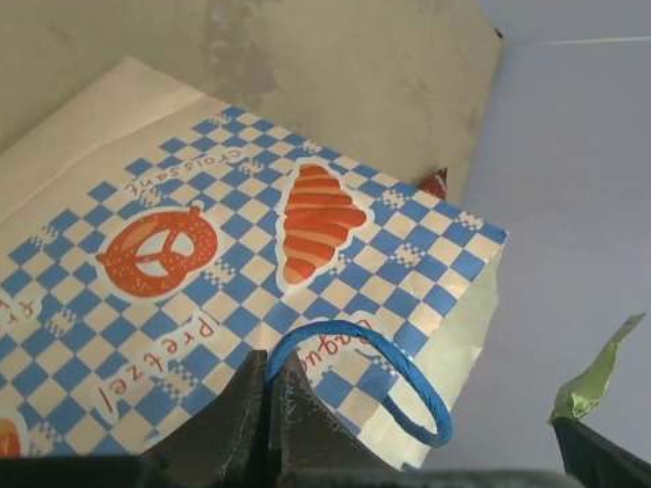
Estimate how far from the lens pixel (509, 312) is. 88.5 cm, roughly.
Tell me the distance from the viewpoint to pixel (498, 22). The camera is 88.9 cm from pixel (498, 22).
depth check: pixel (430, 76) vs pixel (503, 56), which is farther Pixel (503, 56) is the farther one.
